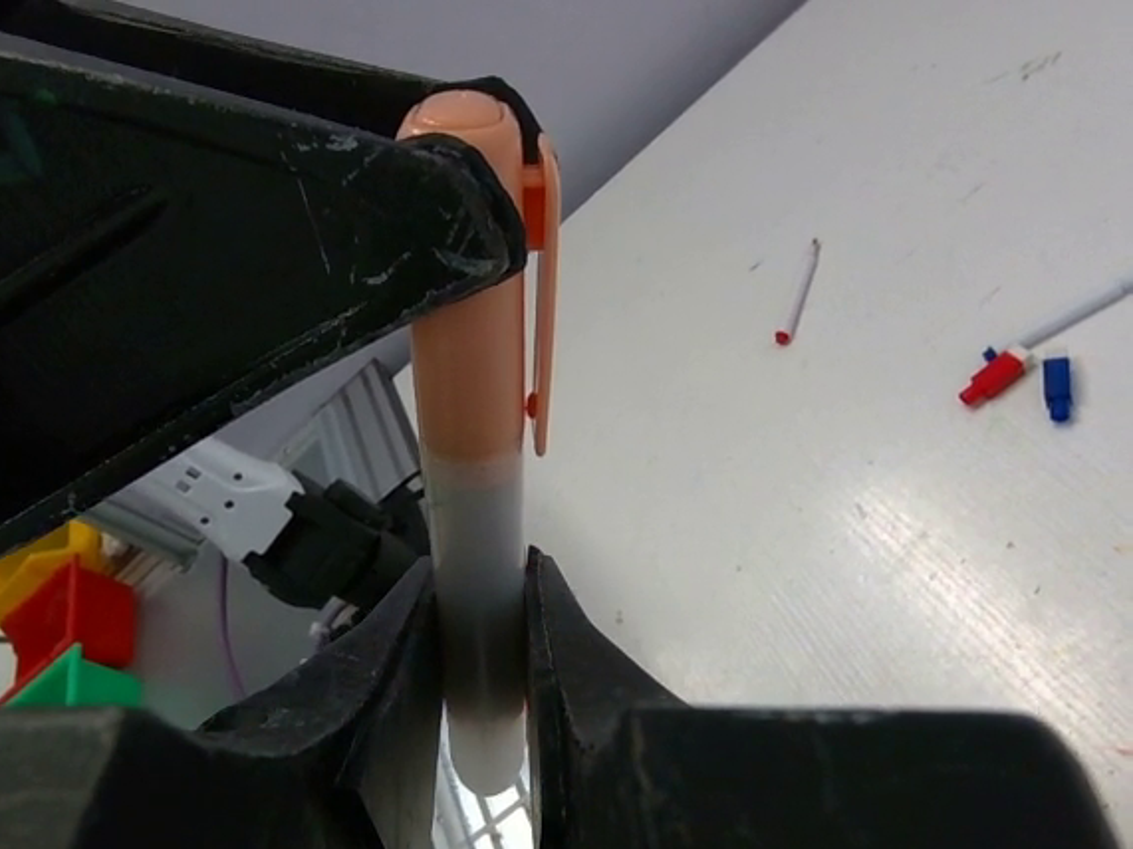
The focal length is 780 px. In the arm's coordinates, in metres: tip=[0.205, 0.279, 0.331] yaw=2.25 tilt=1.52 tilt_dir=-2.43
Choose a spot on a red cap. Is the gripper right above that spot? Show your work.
Red cap: pixel (1007, 365)
Where the gripper would land: (485, 568)
Gap right in the picture ≈ 0.120 m
Gap up in the picture ≈ 0.226 m
Picture right, in the arm's axes = (cos(yaw), sin(yaw)) = (cos(2.25), sin(2.25)) = (-0.628, 0.778)
Picture up, in the arm's axes = (-sin(yaw), cos(yaw)) = (-0.778, -0.628)
Move = gap right · picture right + gap up · picture up = 0.120 · (-0.628, 0.778) + 0.226 · (-0.778, -0.628) = (-0.251, -0.049) m
New position = tip + move = (0.205, 0.279) + (-0.251, -0.049) = (-0.046, 0.230) m
Distance to move = √((-0.251)² + (-0.049)²) = 0.256 m
Lined up (within 0.02 m)? 0.256 ≥ 0.02, so no
